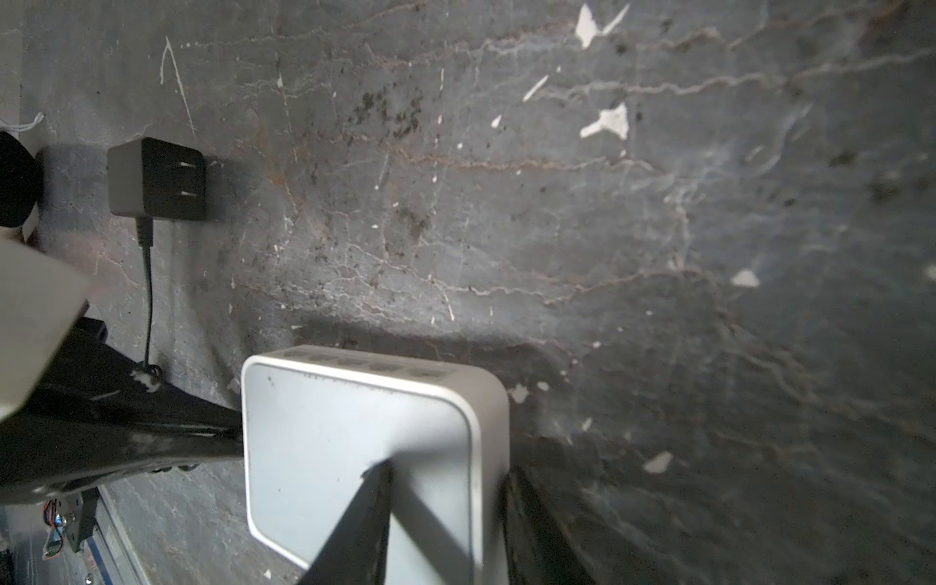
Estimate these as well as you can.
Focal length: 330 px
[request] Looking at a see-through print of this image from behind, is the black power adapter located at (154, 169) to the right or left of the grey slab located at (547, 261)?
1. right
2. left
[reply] 1
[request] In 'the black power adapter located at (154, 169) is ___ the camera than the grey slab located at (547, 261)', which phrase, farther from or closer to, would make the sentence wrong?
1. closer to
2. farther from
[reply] 1
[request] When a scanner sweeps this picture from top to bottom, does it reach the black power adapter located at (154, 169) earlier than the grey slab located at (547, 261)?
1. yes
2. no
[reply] 1
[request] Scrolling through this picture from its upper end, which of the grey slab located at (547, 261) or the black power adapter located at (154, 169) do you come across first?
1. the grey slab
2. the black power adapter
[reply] 2
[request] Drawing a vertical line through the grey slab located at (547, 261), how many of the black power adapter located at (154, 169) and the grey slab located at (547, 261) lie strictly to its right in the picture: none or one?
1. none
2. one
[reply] 1
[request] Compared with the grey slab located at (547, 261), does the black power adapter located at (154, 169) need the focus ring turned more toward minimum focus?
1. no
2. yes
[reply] 1
